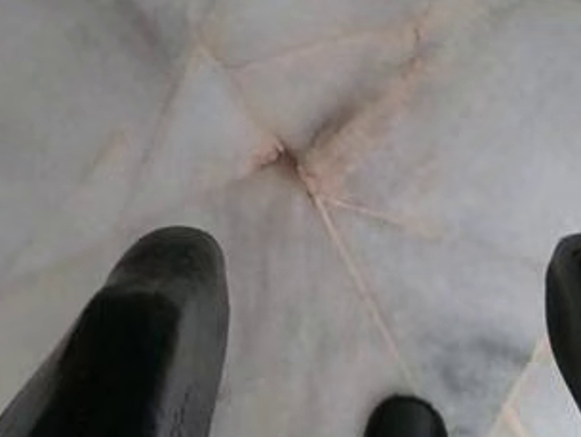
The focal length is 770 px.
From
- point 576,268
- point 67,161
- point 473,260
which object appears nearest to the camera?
point 576,268

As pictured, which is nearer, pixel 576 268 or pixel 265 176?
pixel 576 268

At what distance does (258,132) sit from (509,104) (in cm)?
22.2

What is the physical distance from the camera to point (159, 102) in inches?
28.45

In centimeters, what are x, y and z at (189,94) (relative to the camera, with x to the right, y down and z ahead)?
(-9.4, -11.5, 71.9)

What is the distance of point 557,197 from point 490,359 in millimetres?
147

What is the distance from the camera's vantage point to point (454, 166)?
2.202ft

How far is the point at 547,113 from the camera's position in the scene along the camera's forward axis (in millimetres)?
668

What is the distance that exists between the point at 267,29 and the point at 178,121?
0.119m

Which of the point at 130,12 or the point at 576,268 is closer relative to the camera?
the point at 576,268

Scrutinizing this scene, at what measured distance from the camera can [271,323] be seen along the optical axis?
674mm

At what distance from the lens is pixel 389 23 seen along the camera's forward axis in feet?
2.290

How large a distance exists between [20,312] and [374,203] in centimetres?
34.0

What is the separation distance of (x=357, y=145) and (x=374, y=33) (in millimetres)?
105

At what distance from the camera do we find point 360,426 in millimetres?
650

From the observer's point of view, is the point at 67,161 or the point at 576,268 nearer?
the point at 576,268

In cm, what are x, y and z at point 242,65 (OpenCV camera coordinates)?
(-4.4, -14.1, 71.4)

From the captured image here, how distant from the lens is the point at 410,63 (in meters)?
0.690

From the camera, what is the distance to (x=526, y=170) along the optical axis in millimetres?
663

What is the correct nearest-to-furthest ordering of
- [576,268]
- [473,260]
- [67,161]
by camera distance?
[576,268]
[473,260]
[67,161]

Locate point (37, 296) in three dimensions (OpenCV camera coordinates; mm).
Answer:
(-234, 72, 714)

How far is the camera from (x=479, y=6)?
27.14 inches

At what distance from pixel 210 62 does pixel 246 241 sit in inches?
6.80
